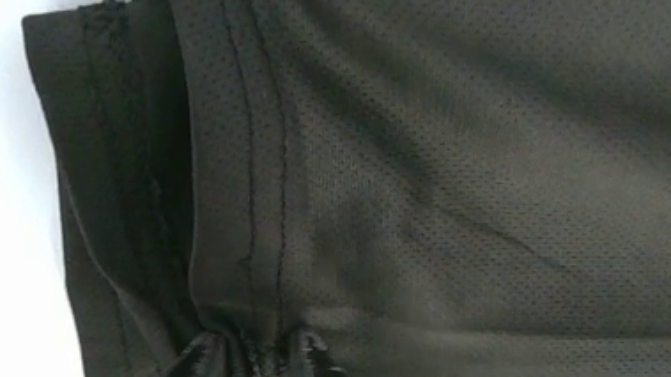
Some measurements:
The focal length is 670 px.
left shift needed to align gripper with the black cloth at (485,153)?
no
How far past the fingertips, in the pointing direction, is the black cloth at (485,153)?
0.011 metres
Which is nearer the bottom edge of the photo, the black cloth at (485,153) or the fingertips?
the fingertips
